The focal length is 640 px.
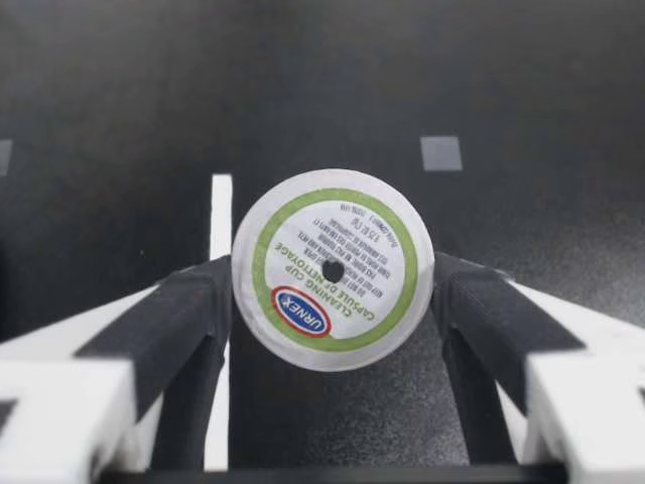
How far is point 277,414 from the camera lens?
0.864 ft

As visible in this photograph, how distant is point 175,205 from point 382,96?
0.378 feet

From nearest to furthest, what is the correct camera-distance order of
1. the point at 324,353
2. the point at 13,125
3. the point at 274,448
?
1. the point at 324,353
2. the point at 274,448
3. the point at 13,125

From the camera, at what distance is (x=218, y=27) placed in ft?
1.09

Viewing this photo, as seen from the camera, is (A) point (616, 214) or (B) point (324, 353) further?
(A) point (616, 214)

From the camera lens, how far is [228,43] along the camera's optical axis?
32.9 cm

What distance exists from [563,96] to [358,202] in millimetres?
244

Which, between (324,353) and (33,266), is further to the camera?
(33,266)

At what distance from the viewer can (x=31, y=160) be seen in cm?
29.9

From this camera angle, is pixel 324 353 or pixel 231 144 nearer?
pixel 324 353

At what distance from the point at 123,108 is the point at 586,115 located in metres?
0.23

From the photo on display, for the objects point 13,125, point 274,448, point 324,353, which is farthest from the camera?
point 13,125

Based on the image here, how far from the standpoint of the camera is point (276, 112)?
0.32 m

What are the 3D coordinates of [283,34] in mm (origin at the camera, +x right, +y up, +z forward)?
(-31, 106, 333)

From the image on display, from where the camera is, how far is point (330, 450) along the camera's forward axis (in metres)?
0.26

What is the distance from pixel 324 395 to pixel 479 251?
0.10 metres

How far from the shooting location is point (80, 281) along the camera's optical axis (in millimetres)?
279

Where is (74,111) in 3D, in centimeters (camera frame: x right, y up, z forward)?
(-13.0, 6.2, 30.9)

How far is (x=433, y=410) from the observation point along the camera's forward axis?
267 millimetres

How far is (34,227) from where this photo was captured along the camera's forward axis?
0.29 meters

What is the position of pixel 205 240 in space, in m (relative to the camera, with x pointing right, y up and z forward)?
(-0.062, -0.001, 0.289)

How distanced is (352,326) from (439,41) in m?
0.25

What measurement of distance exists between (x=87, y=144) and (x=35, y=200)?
0.114 ft
